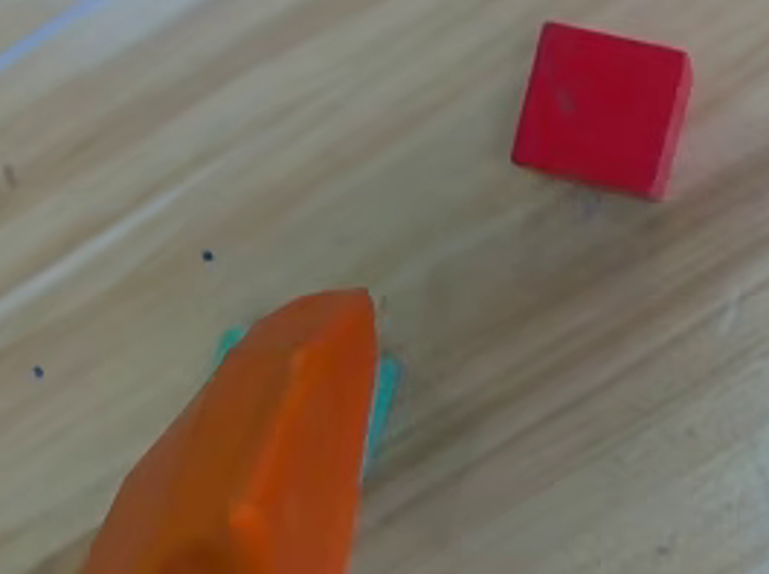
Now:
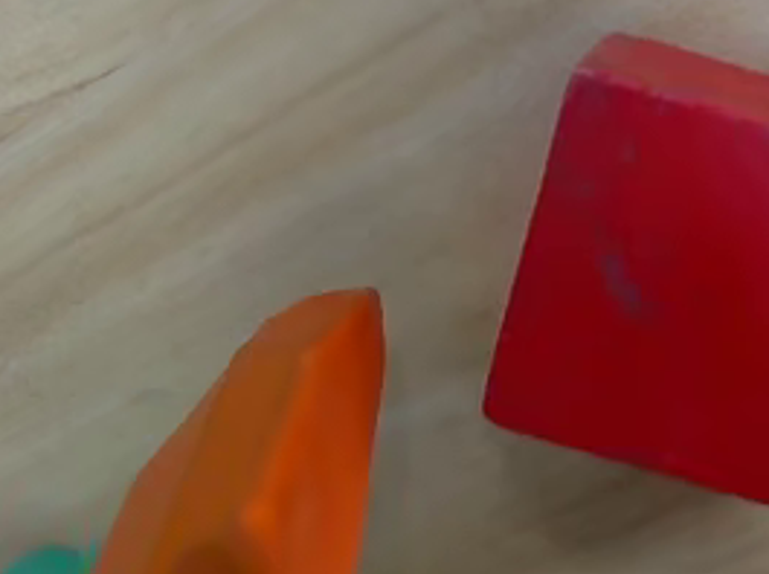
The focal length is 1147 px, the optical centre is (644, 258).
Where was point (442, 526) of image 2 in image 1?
[489, 295]
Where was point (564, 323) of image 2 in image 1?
[543, 116]
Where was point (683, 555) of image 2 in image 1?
[608, 300]
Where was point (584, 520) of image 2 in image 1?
[559, 286]
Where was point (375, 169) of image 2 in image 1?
[460, 116]
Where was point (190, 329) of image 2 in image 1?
[369, 200]
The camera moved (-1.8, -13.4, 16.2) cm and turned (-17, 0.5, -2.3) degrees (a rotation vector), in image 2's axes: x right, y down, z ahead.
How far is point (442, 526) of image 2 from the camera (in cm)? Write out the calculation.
In image 1: (489, 295)
Lens distortion: small
Without the rotation = (489, 295) rotated by (17, -0.5, 2.3) degrees = (479, -60)
Disparity in y = -60 - 526 = -586 px
Pixels from centre = -60 - 258 = -318 px
Depth = (focal length × move down - pixels from centre × move ahead) / disparity = (1147 × (-13.4) - (-318) × 16.2) / (-586) = (-15369.8 - (-5151.6)) / (-586) = -10218.2 / (-586) = 17.4 cm
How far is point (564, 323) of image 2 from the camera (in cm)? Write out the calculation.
In image 1: (543, 116)
Lens distortion: small
Without the rotation = (543, 116) rotated by (17, -0.5, 2.3) degrees = (537, -259)
Disparity in y = -259 - 323 = -582 px
Pixels from centre = -259 - 258 = -517 px
Depth = (focal length × move down - pixels from centre × move ahead) / disparity = (1147 × (-13.4) - (-517) × 16.2) / (-582) = (-15369.8 - (-8375.4)) / (-582) = -6994.4 / (-582) = 12.0 cm
